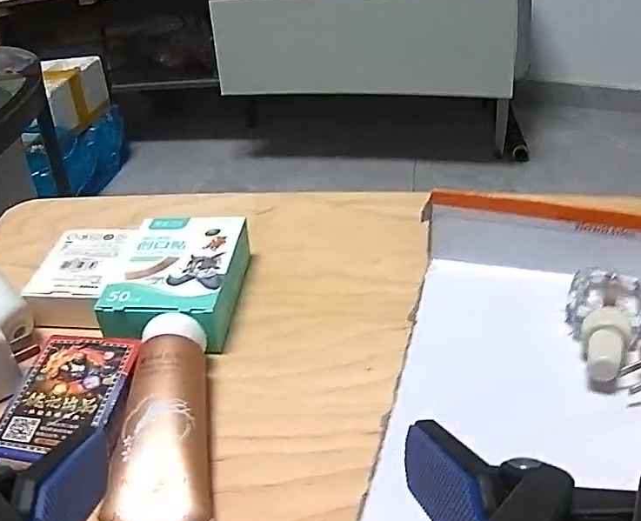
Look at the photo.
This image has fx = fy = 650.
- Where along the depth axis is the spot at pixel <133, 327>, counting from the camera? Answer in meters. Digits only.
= 0.350
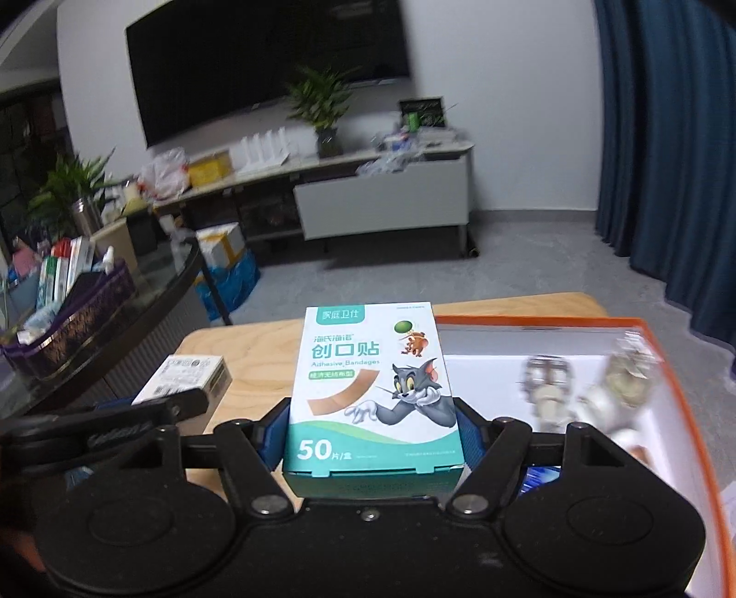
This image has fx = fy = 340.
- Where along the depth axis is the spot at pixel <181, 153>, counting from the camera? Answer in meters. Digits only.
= 1.343
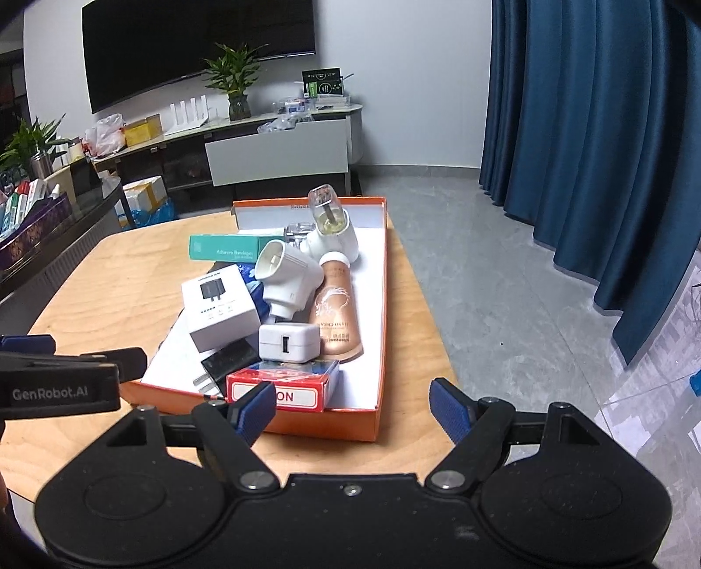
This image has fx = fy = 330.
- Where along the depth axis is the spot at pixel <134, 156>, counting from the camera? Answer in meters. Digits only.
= 1.261
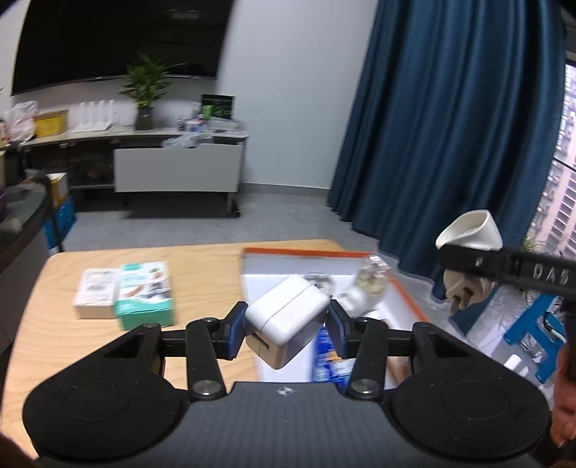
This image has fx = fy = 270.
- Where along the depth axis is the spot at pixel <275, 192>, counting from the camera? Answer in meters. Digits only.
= 1.915
